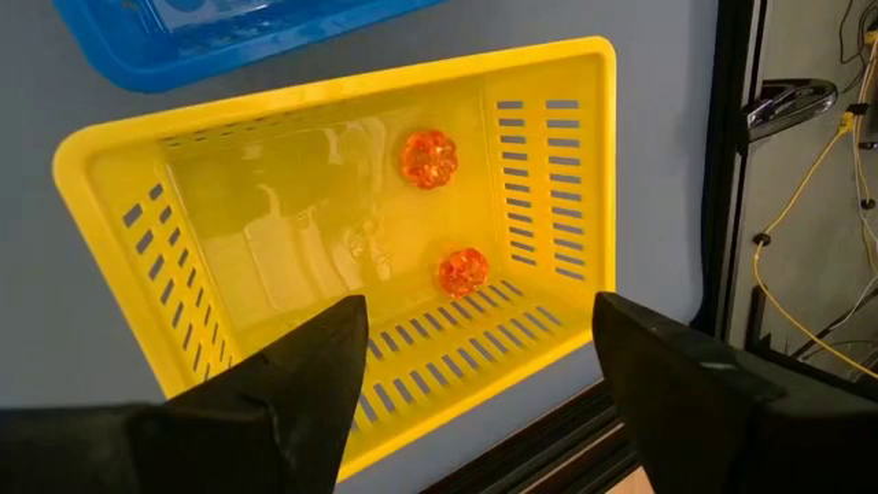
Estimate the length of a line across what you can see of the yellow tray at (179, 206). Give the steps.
Real size ~ 15.5 cm
Edges: (126, 319), (614, 228)
Apparent size = sqrt((614 - 126)**2 + (319 - 228)**2) = 496 px
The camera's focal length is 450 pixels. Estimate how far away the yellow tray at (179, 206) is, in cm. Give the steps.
Depth = focal length * real size / apparent size = 450 * 15.5 / 496 = 14.1 cm
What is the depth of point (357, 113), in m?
0.16
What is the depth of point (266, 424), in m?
0.06
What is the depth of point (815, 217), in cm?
231.8
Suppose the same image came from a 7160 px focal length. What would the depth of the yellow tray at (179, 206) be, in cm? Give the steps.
Depth = focal length * real size / apparent size = 7160 * 15.5 / 496 = 223.8 cm
